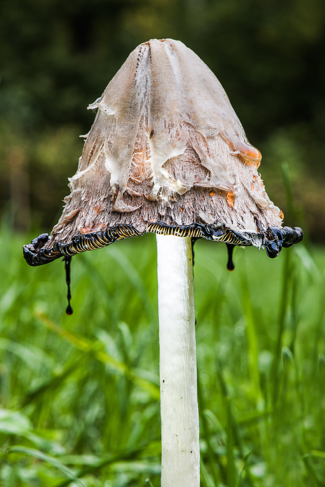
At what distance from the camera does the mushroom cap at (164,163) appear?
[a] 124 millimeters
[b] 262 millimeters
[a] 124 millimeters
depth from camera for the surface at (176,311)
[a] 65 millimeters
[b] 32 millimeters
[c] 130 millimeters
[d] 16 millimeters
[c] 130 millimeters
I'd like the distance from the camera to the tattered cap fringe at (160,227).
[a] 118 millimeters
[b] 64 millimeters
[a] 118 millimeters
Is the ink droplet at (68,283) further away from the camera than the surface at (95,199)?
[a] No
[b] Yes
[b] Yes
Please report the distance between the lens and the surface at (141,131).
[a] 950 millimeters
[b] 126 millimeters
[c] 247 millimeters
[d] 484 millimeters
[b] 126 millimeters
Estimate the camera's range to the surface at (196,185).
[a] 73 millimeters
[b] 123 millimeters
[b] 123 millimeters
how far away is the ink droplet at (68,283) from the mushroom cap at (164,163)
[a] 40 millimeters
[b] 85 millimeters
[a] 40 millimeters
